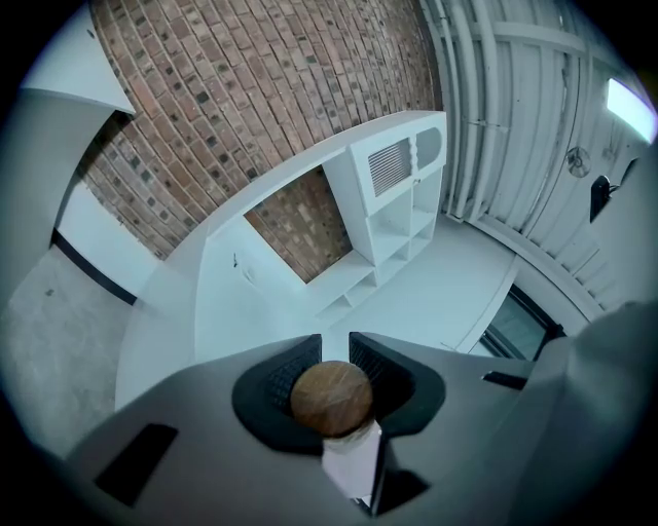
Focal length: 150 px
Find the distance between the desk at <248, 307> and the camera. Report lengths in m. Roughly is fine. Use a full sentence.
The desk at <248, 307> has a depth from the camera of 0.37 m.

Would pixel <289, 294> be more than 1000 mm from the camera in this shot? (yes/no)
No.

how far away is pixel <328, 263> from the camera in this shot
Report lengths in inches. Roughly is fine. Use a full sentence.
Seen from the camera, pixel <328, 263> lies at a depth of 46 in.

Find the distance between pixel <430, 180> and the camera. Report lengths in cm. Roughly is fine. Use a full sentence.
From the viewpoint of this photo, pixel <430, 180> is 84 cm away.

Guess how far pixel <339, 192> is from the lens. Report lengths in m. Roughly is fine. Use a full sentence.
The depth of pixel <339, 192> is 0.71 m.

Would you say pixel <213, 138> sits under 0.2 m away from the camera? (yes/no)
No.

